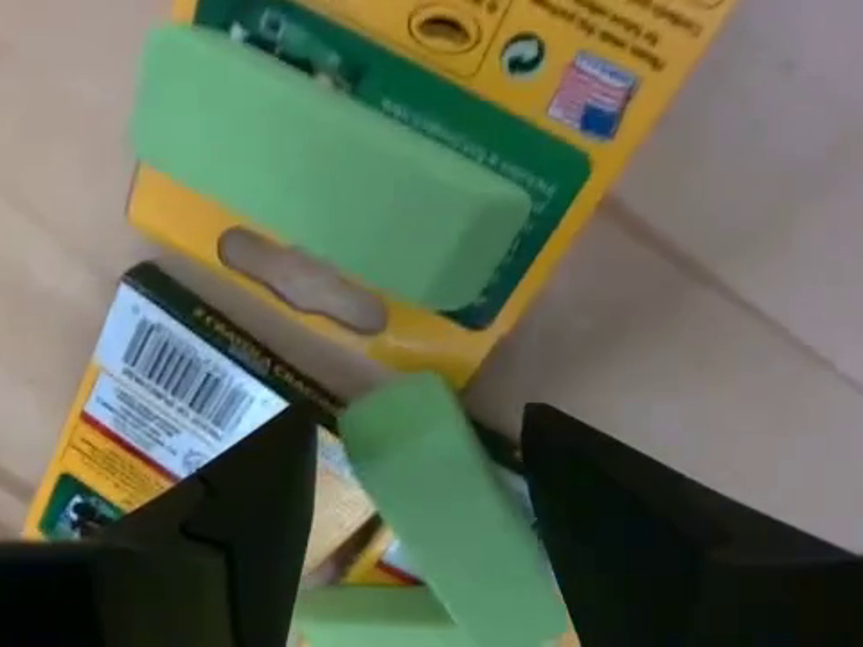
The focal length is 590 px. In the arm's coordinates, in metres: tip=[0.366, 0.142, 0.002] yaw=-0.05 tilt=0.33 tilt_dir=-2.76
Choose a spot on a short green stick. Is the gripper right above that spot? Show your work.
Short green stick: at (418, 486)
Going straight down, the gripper lands at: (421, 425)
Error right in the image ≈ 0.002 m
Error up in the image ≈ -0.007 m
Image right, in the arm's axes = (cos(yaw), sin(yaw)) = (cos(-0.05), sin(-0.05)) = (0.999, -0.050)
Image up, in the arm's axes = (-sin(yaw), cos(yaw)) = (0.050, 0.999)
Move = error right × image right + error up × image up = 0.002 × (0.999, -0.050) + (-0.007) × (0.050, 0.999) = (0.002, -0.007) m
Goal = tip + move = (0.366, 0.142) + (0.002, -0.007) = (0.368, 0.135) m
Length of the move = √(0.002² + (-0.007)²) = 0.007 m
Lined up (within 0.02 m)? 0.007 < 0.02, so yes
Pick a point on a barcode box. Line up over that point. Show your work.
Barcode box: at (159, 389)
Going straight down, the gripper lands at: (421, 425)
Error right in the image ≈ -0.058 m
Error up in the image ≈ -0.005 m, after correcting for the viewing angle (in raw pixels, the point is above the landing spot)
Image right, in the arm's axes = (cos(yaw), sin(yaw)) = (cos(-0.05), sin(-0.05)) = (0.999, -0.050)
Image up, in the arm's axes = (-sin(yaw), cos(yaw)) = (0.050, 0.999)
Move = error right × image right + error up × image up = -0.058 × (0.999, -0.050) + (-0.005) × (0.050, 0.999) = (-0.058, -0.002) m
Goal = tip + move = (0.366, 0.142) + (-0.058, -0.002) = (0.308, 0.140) m
Length of the move = √((-0.058)² + (-0.002)²) = 0.058 m
Lined up to begin with (within 0.02 m)? 0.058 ≥ 0.02, so no
